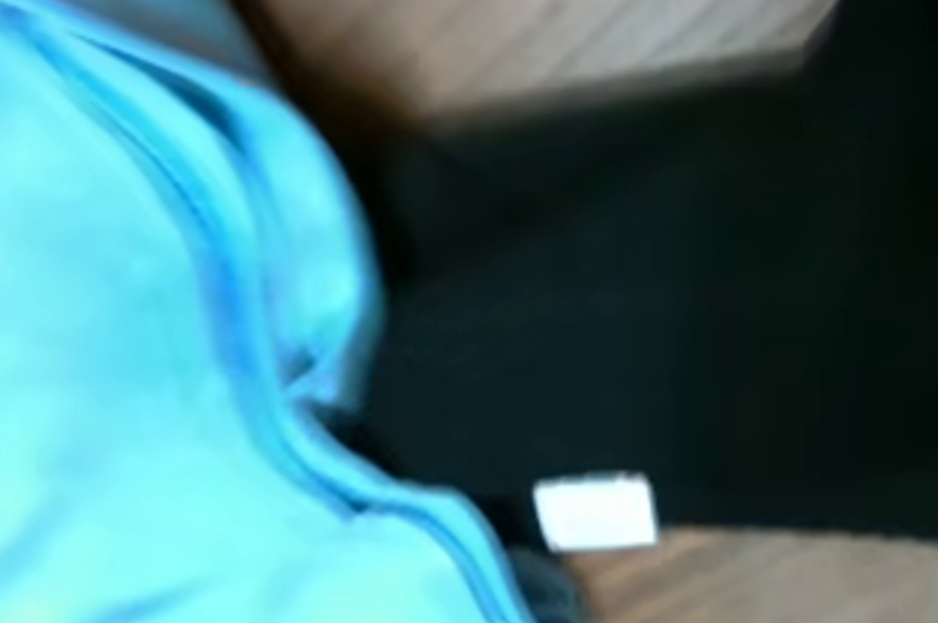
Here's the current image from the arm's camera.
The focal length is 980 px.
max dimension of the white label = 29 mm
